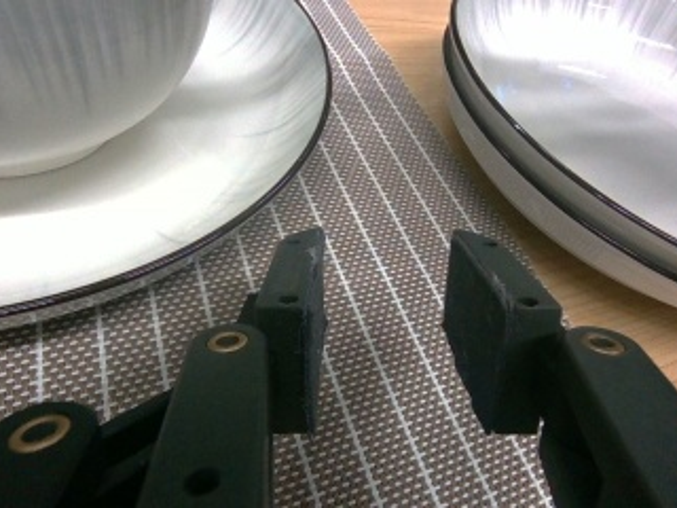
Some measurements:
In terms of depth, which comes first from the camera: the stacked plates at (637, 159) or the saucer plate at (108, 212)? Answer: the saucer plate
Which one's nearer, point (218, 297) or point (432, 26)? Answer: point (218, 297)
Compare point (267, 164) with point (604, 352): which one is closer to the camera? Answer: point (604, 352)
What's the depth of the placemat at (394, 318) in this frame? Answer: roughly 12.8 cm
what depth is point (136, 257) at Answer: roughly 11.1 cm
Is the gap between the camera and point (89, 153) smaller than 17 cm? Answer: yes
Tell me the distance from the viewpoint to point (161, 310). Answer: roughly 11.7 cm
